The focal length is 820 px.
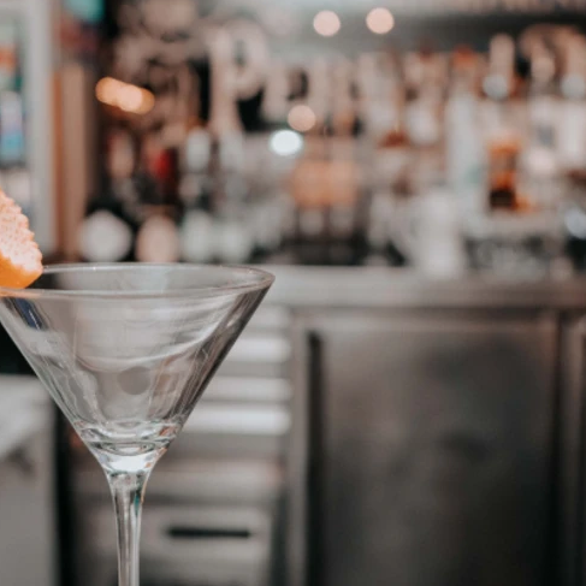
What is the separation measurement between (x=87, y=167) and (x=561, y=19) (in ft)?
5.60

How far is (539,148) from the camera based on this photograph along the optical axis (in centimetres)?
281

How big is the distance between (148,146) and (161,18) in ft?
1.51

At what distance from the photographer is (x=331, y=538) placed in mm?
2277

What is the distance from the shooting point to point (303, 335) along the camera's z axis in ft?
7.45

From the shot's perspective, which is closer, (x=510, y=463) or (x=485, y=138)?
(x=510, y=463)

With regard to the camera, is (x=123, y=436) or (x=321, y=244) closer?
(x=123, y=436)

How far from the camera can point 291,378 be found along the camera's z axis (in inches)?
89.7

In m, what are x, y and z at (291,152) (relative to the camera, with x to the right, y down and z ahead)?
(0.00, -0.50, 2.89)

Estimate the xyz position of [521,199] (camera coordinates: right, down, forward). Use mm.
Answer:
(771, -317, 2779)

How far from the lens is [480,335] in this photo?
2.23m

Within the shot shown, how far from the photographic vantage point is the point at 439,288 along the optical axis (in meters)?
2.21

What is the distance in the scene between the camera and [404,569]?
7.44 feet

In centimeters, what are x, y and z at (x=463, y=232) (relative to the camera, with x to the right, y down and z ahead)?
(55, -19, 265)

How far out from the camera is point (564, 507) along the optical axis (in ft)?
7.36

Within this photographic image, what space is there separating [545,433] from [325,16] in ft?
5.19

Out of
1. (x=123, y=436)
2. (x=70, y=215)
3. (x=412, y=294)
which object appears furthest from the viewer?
(x=70, y=215)

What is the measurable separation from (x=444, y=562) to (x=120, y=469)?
1953 millimetres

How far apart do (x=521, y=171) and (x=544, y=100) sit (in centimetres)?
26

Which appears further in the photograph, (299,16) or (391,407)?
(299,16)

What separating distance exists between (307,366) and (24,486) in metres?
0.85

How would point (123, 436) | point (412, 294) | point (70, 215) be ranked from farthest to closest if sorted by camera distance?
point (70, 215)
point (412, 294)
point (123, 436)

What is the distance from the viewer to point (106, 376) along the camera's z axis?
477 mm
